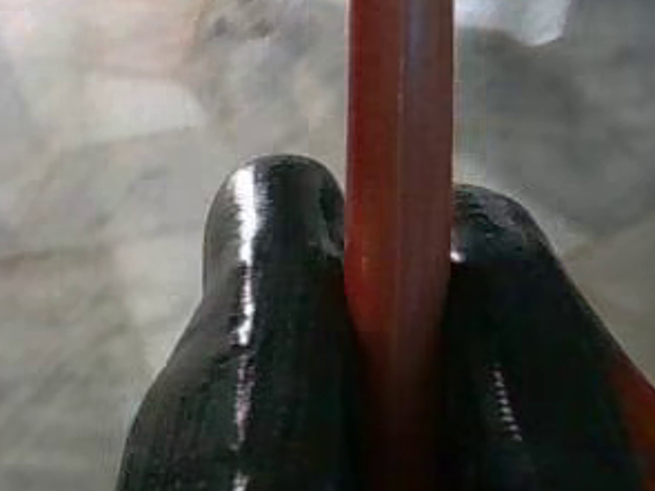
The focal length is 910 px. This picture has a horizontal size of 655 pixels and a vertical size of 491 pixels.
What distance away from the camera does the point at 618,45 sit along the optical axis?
3.410 feet

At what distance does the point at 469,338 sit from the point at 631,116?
38.61 inches

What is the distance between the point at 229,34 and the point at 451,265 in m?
0.96

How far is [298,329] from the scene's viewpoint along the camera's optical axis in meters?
0.07

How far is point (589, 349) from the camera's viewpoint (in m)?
0.06

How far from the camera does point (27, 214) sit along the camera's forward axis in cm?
86.8

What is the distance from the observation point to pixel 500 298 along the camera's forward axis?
66mm

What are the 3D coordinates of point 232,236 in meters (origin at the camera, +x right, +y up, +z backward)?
(-0.008, 0.001, -0.078)

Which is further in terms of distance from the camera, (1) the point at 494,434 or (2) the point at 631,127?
(2) the point at 631,127

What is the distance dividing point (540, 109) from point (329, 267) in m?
0.95

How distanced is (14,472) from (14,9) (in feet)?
1.72

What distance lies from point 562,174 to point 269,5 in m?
0.38

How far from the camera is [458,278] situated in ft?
0.23

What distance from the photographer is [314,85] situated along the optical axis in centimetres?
96.5

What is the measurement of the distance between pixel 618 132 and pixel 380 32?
95.7cm

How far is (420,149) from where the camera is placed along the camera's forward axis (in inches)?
2.64

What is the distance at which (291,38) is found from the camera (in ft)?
3.27

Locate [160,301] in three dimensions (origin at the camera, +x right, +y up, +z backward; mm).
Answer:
(-153, -50, -834)

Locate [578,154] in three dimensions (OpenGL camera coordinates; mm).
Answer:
(264, 96, -944)
